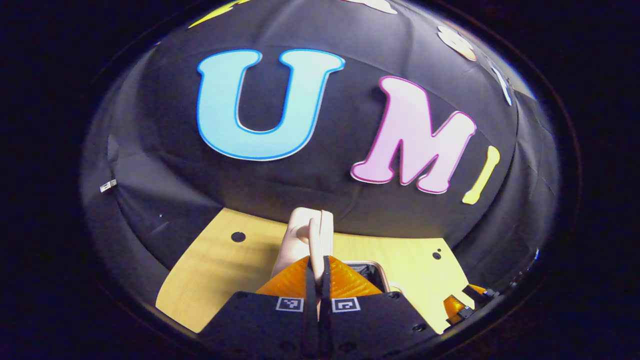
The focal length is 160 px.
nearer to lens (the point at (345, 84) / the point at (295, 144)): point at (345, 84)
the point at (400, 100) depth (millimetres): 282
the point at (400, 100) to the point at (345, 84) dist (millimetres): 127
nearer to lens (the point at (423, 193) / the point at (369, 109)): point at (369, 109)
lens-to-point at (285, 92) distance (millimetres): 273
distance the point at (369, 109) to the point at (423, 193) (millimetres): 337
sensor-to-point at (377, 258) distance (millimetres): 544
